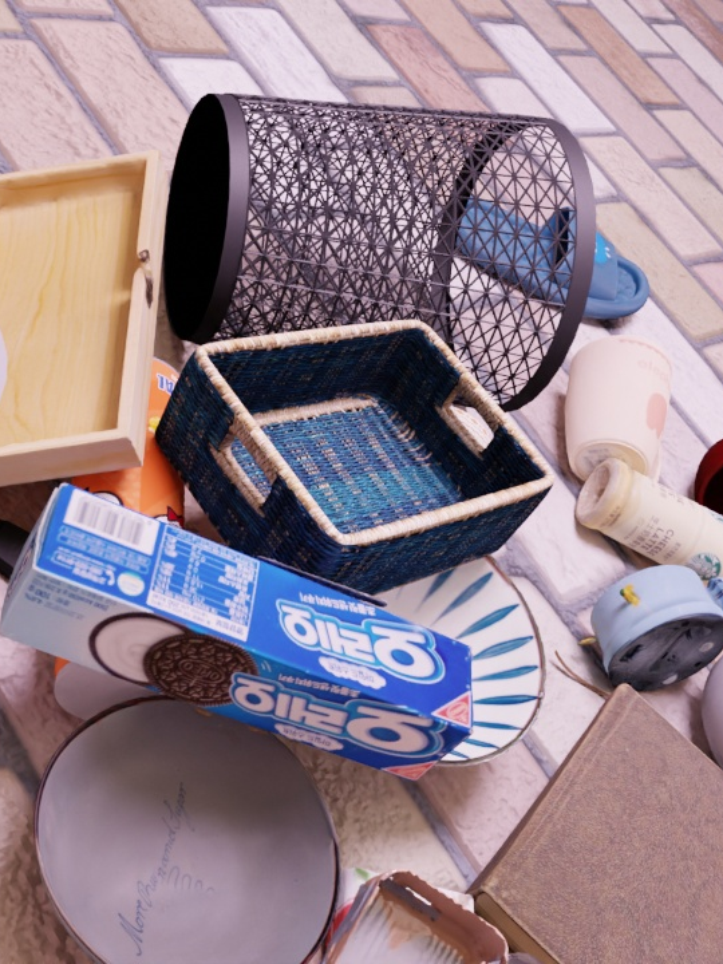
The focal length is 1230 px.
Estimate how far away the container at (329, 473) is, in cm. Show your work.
Edge pixels: (166, 455), (541, 458)
Real size across the line of sight ≈ 21.4 cm
Size in the image = √((541 − 166)² + (458 − 455)²) = 375 px
Depth = focal length × real size / size in the image = 1230 × 21.4 / 375 = 70.2 cm
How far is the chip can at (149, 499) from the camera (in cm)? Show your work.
Edge pixels: (154, 360), (115, 704)
Real size across the line of sight ≈ 19.0 cm
Size in the image = √((154 − 115)² + (704 − 360)²) = 346 px
Depth = focal length × real size / size in the image = 1230 × 19.0 / 346 = 67.5 cm
